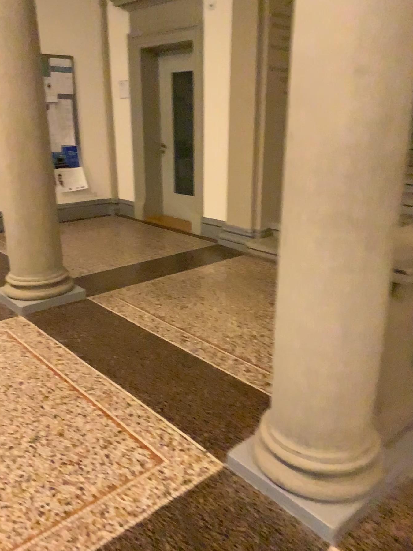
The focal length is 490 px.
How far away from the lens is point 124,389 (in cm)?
258

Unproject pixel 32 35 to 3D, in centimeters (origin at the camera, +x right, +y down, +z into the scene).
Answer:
(-119, -164, 332)

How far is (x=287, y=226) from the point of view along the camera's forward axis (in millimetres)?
1655

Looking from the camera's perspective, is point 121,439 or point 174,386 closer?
point 121,439

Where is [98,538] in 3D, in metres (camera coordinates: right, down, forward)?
(-0.37, 0.91, 1.69)

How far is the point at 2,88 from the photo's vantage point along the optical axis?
3275mm

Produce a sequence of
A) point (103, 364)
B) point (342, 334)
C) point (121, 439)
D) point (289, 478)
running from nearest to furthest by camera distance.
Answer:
point (342, 334)
point (289, 478)
point (121, 439)
point (103, 364)

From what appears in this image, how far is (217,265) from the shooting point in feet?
15.1

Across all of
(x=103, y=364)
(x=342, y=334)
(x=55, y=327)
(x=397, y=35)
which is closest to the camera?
(x=397, y=35)

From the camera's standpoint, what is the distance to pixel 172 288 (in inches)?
159

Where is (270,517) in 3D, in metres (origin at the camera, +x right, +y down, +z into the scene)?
(0.23, 0.88, 1.78)

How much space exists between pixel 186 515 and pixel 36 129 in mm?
2807

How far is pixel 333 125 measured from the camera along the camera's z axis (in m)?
1.46

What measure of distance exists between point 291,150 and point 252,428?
52.3 inches

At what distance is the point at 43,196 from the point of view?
3637 millimetres

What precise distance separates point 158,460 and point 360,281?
1.14 m

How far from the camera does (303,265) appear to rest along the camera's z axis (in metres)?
1.63

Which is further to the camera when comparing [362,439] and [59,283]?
[59,283]

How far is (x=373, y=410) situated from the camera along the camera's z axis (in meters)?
2.02

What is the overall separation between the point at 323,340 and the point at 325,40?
0.95 meters

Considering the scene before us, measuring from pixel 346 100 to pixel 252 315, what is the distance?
2.21 metres

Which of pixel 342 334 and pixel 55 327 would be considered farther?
pixel 55 327

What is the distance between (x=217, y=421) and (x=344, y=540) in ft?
2.58
